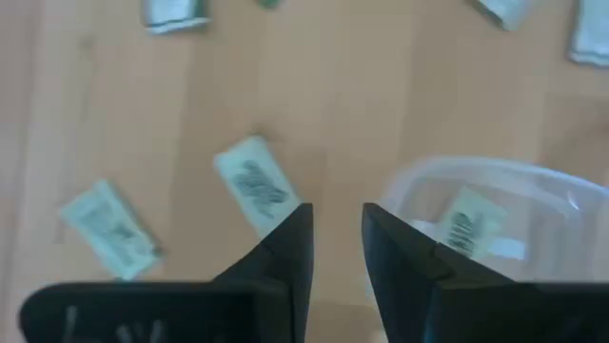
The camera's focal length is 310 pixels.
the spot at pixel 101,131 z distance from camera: 194 millimeters
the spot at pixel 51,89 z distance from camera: 192 millimeters
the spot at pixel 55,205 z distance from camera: 195 millimeters
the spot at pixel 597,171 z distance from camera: 207 millimeters
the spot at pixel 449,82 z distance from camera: 202 millimeters
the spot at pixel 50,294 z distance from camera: 34 millimeters
